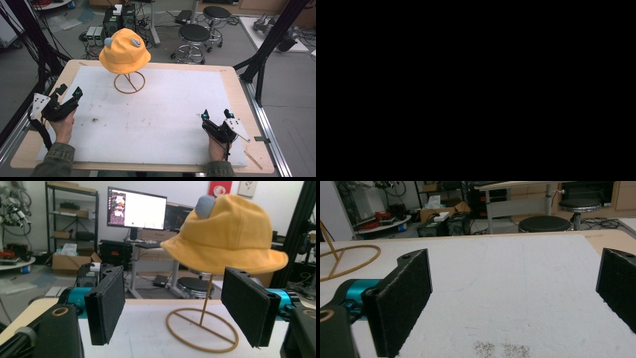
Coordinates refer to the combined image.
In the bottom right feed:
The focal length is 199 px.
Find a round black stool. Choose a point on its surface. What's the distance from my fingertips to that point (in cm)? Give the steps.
Where the fingertips would meet: at (508, 262), depth ≈ 11.2 cm
Round black stool: at (542, 224), depth ≈ 120.1 cm
Ahead = object depth − fingertip depth = 120.1 − 11.2 = 108.9 cm
Right of the fingertips ≈ 29.4 cm
Down from the fingertips ≈ -16.8 cm
Total distance = √(ahead² + right² + down²) = √(108.9² + 29.4² + (-16.8)²) = 114.0 cm
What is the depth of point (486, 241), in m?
0.43
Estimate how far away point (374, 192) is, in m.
2.77
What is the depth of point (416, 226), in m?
2.96
